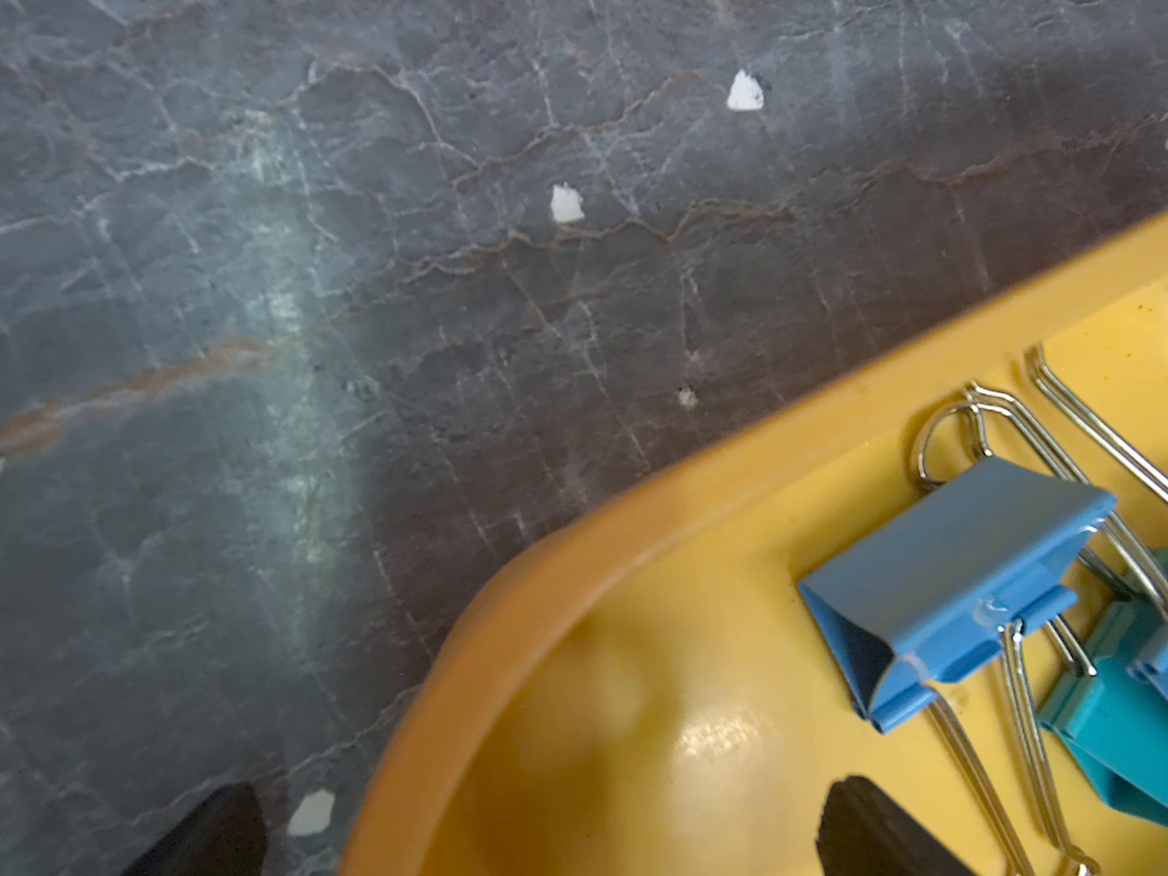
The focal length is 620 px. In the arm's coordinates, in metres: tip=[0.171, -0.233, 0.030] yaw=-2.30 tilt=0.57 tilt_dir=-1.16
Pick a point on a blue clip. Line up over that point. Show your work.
Blue clip: pixel (910, 601)
Going straight down, the gripper lands at: (517, 755)
Offset right in the picture: about 0.069 m
Offset up in the picture: about 0.027 m
Picture right, in the arm's axes = (cos(yaw), sin(yaw)) = (cos(-2.30), sin(-2.30)) = (-0.666, -0.746)
Picture up, in the arm's axes = (-sin(yaw), cos(yaw)) = (0.746, -0.666)
Move = offset right * picture right + offset up * picture up = 0.069 * (-0.666, -0.746) + 0.027 * (0.746, -0.666) = (-0.026, -0.069) m
Target = tip + move = (0.171, -0.233) + (-0.026, -0.069) = (0.145, -0.302) m
Distance to move = sqrt((-0.026)^2 + (-0.069)^2) = 0.074 m
Lined up before the move (within 0.02 m)? 0.074 >= 0.02, so no
